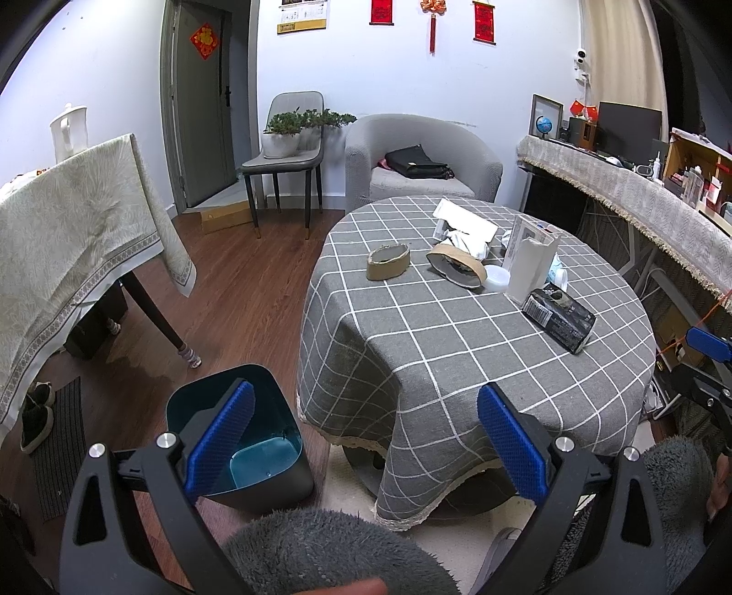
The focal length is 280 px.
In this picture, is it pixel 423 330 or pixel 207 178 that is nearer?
pixel 423 330

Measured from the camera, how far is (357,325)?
22.9 centimetres

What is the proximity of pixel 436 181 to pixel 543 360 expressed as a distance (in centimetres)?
123.0

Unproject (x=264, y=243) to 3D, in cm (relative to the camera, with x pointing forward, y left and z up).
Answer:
(144.0, 53.9, 32.4)

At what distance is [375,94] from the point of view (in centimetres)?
134.5

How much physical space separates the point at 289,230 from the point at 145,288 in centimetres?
88.4

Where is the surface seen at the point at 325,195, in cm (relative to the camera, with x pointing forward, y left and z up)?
(178.2, 25.4, 72.2)

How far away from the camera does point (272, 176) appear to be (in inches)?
67.61

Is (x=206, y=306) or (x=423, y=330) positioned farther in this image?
(x=206, y=306)

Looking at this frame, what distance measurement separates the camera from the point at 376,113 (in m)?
1.424

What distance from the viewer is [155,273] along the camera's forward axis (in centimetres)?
121.5

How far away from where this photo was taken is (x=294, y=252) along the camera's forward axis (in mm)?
1364

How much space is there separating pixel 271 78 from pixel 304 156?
700 millimetres

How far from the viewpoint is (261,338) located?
0.908m

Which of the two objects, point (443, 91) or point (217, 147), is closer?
point (443, 91)

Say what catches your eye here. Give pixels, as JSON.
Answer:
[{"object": "dark bin", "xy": [211, 399]}]

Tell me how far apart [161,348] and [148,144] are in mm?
1681

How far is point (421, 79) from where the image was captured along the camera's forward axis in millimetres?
1256
